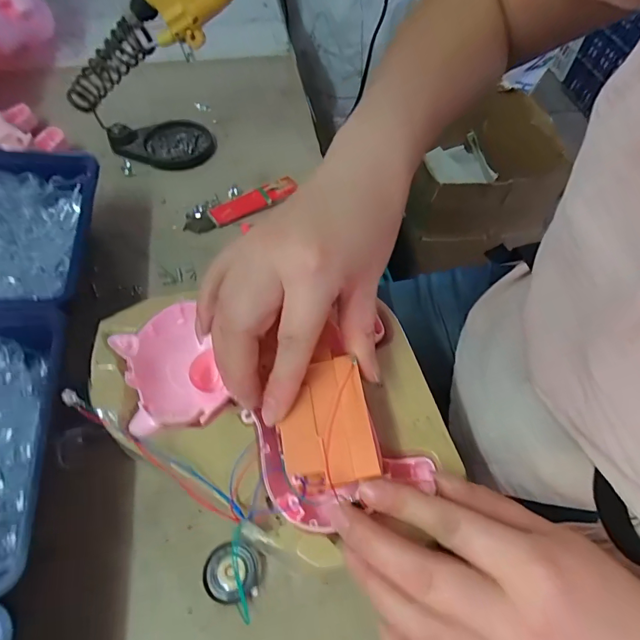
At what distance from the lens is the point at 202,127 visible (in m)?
0.425

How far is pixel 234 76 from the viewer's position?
48.2 cm

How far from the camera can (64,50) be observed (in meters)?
0.508

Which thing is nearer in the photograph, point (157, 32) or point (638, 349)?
point (638, 349)

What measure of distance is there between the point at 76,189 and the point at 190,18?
152 millimetres

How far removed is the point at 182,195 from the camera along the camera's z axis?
372 millimetres

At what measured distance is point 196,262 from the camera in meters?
0.335

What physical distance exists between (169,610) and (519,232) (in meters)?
0.858

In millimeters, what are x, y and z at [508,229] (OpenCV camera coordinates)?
(371, -179, 832)

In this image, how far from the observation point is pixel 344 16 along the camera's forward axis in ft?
2.477

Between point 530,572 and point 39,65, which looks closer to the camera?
point 530,572

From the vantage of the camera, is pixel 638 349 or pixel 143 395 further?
pixel 143 395

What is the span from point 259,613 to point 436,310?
0.288m

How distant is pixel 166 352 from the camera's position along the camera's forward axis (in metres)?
0.250

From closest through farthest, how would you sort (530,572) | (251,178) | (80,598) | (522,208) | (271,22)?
(530,572) < (80,598) < (251,178) < (271,22) < (522,208)

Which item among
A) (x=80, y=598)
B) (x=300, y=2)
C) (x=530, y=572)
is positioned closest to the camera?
(x=530, y=572)

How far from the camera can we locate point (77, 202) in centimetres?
31.3

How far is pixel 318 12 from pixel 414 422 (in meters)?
0.754

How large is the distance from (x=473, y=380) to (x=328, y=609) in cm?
18.5

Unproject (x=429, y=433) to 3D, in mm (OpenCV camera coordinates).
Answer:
(61, 63, 234)

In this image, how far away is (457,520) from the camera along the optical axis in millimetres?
177

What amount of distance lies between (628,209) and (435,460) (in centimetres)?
14.7

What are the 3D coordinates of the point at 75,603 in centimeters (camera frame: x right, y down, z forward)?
(-12.4, 14.3, 21.3)
